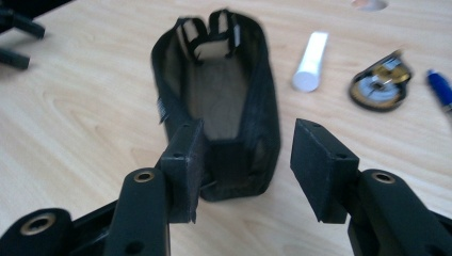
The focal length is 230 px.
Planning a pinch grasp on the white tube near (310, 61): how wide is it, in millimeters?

I'd put it at 22 millimeters.

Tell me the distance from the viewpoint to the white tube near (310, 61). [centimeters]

Approximately 24.6 centimeters.

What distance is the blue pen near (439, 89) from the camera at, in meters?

About 0.225 meters from the camera.

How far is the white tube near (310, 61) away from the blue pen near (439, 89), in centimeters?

Approximately 12.5 centimeters.

